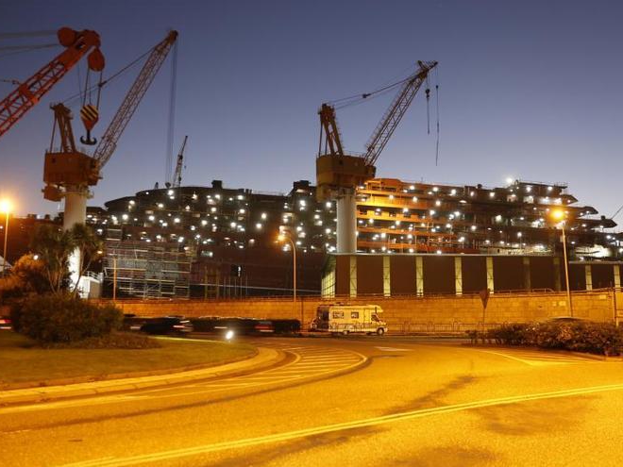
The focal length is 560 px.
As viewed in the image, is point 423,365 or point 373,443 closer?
point 373,443

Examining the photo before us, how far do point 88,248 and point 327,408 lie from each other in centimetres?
2569

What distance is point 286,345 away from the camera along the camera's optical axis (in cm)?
3279

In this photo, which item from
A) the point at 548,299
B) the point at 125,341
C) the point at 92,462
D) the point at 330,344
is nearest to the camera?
the point at 92,462

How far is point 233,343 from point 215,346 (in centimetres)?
289

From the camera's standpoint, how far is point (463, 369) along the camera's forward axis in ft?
59.2

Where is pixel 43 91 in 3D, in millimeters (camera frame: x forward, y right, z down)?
(73330, -33774, -17900)

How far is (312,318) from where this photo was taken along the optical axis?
64028 millimetres

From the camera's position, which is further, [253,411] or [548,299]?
[548,299]

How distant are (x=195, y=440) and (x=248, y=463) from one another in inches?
65.0

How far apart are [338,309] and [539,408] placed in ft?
123

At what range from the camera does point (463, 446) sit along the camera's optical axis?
25.9ft

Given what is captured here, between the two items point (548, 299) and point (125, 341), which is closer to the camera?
point (125, 341)

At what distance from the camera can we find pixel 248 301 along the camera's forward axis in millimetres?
69238

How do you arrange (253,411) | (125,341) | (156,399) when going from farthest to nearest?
(125,341) > (156,399) > (253,411)

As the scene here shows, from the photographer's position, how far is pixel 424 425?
9280mm

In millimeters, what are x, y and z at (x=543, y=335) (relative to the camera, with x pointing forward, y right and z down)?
(25468, 10731, 4730)

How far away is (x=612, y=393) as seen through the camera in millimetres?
12467

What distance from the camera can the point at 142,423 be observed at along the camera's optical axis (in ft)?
32.7

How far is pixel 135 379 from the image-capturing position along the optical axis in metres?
16.2

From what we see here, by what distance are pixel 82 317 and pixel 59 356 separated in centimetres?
430

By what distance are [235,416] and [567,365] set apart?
12.9 m

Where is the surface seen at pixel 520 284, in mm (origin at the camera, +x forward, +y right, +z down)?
(77920, 29557, 7235)
